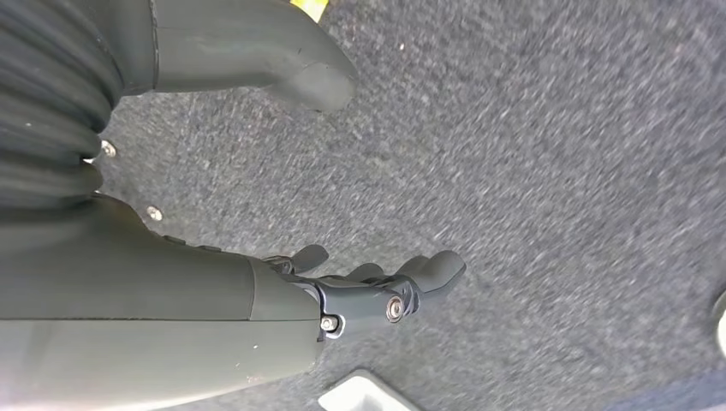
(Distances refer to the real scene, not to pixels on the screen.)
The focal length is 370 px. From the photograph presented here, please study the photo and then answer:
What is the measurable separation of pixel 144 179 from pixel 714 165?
1322 mm

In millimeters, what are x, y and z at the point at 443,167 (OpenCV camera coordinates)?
(171, -90, 767)

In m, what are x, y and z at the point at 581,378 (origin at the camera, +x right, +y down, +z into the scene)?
(0.562, 0.429, 0.931)

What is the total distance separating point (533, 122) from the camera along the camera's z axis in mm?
668

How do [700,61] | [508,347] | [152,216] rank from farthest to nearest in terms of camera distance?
[152,216] → [508,347] → [700,61]

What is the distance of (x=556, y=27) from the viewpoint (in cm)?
58.6

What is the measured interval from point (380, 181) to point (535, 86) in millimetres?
359

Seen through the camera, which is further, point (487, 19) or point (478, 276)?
point (478, 276)

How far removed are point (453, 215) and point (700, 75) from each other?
462 millimetres

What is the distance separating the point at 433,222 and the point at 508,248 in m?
0.173

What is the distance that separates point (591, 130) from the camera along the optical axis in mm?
646

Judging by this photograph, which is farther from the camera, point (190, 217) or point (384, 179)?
point (190, 217)

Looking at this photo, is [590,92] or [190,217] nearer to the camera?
[590,92]

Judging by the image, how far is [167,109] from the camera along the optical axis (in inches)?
36.33

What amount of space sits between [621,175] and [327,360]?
100.5cm

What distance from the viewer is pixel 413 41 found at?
0.663 m

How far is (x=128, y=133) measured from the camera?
1.010m

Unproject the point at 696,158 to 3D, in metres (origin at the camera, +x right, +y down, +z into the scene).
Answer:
(0.566, -0.088, 0.616)

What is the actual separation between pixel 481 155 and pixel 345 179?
1.007 feet

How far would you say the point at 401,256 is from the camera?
92.2 cm

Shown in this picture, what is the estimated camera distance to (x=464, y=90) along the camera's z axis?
67.8 cm

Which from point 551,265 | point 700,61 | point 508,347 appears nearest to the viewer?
point 700,61

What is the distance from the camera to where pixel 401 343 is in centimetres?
108.6
